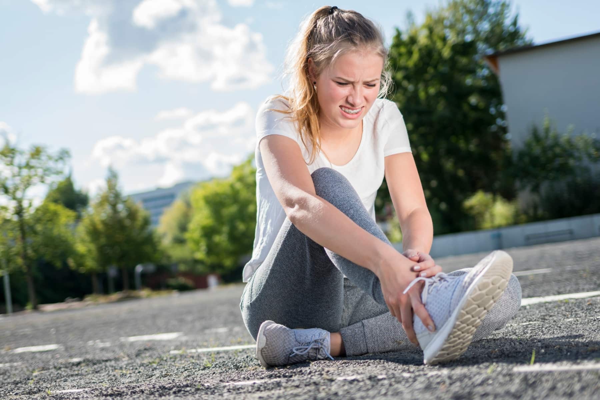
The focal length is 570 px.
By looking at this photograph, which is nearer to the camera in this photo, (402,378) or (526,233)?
(402,378)

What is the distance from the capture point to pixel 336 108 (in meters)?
2.03

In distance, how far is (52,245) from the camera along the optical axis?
20688mm

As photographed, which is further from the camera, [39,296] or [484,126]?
[39,296]

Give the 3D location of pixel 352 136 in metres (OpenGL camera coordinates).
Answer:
(0.20, 0.25, -2.22)

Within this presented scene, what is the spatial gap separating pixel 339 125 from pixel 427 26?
72.7 ft

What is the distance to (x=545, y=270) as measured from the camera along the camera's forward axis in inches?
219

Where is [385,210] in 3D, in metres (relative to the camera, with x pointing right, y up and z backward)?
(3.11, -0.37, -20.91)

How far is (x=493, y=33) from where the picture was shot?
32.5 m

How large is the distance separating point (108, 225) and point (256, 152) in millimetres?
27571

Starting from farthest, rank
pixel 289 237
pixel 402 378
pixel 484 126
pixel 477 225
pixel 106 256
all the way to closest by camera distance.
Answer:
pixel 106 256
pixel 484 126
pixel 477 225
pixel 289 237
pixel 402 378

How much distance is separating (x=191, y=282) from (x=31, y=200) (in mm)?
19587

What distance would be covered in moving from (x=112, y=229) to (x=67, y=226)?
4245 millimetres

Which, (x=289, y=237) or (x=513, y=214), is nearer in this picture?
(x=289, y=237)

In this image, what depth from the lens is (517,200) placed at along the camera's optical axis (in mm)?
18500

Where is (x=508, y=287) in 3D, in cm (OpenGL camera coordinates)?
(76, -32, -210)

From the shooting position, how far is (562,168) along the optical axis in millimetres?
16266

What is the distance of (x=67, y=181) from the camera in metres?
21.4

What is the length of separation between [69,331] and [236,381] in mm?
5460

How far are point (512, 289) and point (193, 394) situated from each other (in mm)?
1183

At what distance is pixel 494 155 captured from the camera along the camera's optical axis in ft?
73.3

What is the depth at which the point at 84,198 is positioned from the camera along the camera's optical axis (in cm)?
5003

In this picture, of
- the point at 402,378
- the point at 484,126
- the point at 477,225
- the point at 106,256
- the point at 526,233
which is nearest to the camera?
the point at 402,378
